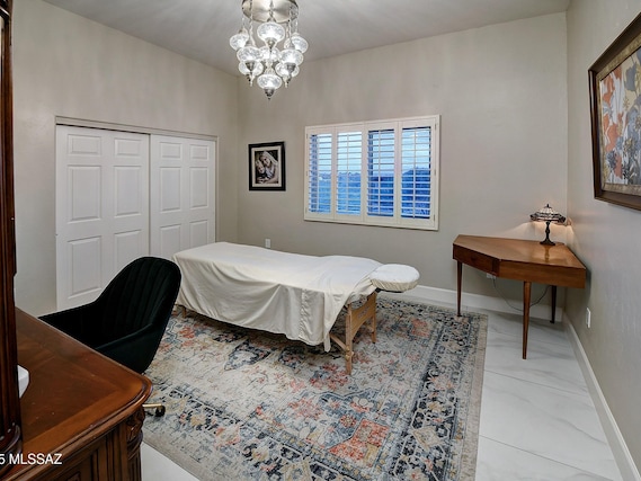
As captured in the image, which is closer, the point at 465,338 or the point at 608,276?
the point at 608,276

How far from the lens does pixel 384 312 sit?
3.64 metres

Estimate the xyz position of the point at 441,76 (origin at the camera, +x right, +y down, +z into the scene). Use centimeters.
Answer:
(133, -181, 379)

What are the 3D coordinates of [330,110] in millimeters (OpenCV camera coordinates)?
(133, -1679, 4487)

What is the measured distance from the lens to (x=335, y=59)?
14.5 ft

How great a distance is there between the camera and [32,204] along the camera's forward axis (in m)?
3.27

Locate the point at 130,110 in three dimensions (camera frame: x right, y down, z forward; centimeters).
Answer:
(-216, -147, 396)

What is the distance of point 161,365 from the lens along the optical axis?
101 inches

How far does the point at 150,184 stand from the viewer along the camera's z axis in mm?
4310

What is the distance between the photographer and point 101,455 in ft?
2.88

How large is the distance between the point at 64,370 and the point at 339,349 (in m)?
2.05

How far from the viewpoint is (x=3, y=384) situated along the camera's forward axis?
0.70 metres

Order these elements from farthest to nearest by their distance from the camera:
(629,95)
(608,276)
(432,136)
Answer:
(432,136) > (608,276) > (629,95)

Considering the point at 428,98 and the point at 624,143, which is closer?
the point at 624,143

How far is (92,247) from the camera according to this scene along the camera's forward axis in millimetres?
3799

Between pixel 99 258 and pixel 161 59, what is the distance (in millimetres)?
2488

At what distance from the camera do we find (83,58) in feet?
11.6

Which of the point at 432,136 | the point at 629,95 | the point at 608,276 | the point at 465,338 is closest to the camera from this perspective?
the point at 629,95

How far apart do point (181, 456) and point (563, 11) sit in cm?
459

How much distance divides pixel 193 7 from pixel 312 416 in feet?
11.7

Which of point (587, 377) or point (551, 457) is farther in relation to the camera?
point (587, 377)

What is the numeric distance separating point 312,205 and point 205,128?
6.09 feet

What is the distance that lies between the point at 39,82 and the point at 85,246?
1.60 metres
